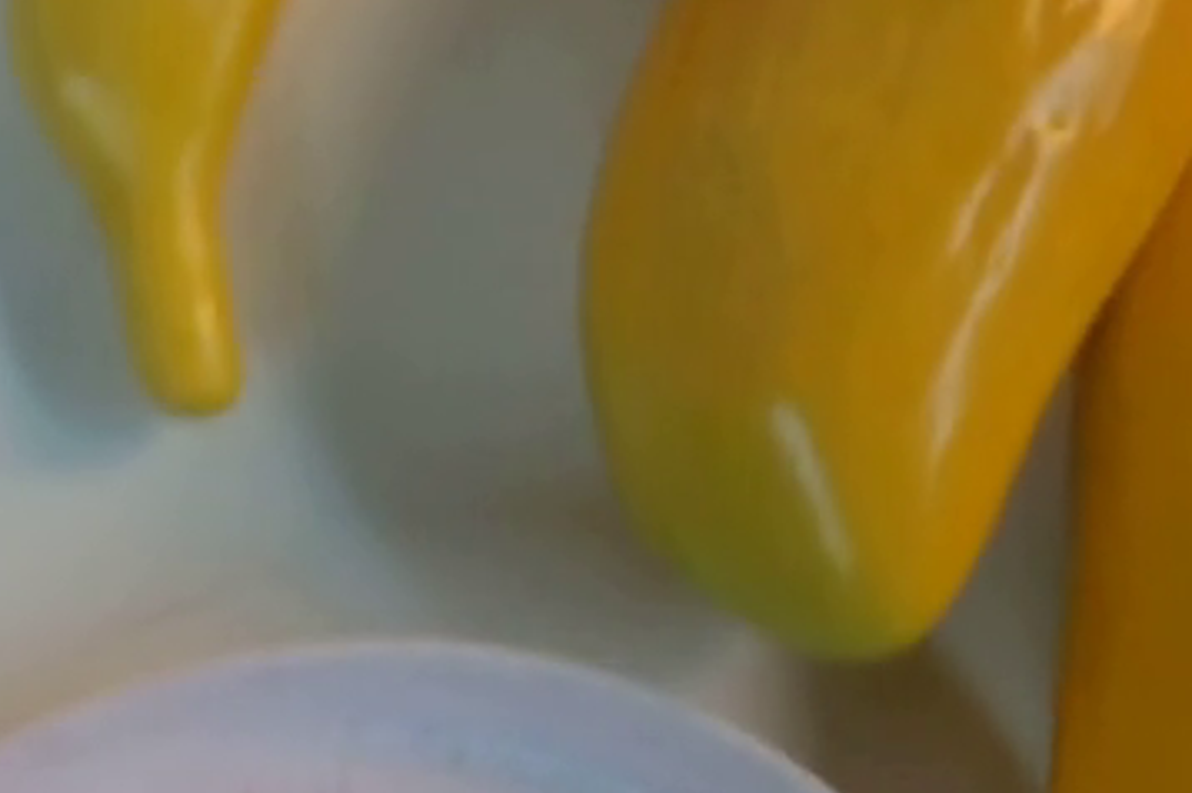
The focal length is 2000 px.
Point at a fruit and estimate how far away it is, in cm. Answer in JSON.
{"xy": [920, 98], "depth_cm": 21.7}
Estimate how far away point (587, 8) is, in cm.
27.6
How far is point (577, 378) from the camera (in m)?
0.270
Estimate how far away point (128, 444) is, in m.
0.261
